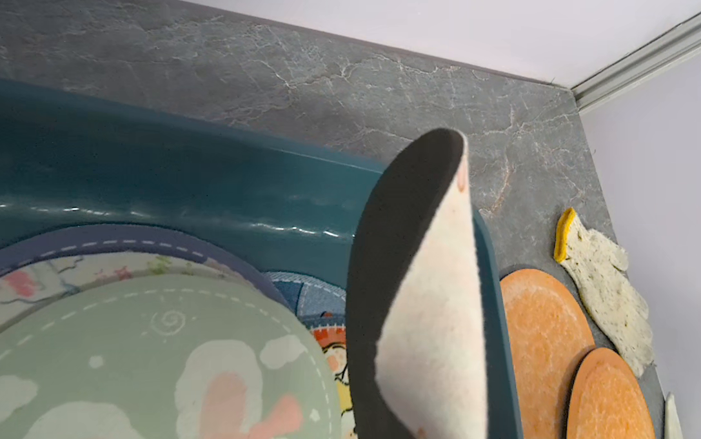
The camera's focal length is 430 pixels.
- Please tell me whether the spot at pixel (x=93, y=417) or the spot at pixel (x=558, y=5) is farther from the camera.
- the spot at pixel (x=558, y=5)
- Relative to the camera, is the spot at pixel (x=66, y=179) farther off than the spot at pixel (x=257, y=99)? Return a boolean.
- false
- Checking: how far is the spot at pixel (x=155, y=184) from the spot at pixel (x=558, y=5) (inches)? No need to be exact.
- approximately 15 inches
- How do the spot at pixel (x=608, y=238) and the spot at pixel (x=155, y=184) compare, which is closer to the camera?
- the spot at pixel (x=155, y=184)
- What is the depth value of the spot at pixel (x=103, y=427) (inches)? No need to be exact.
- approximately 9 inches
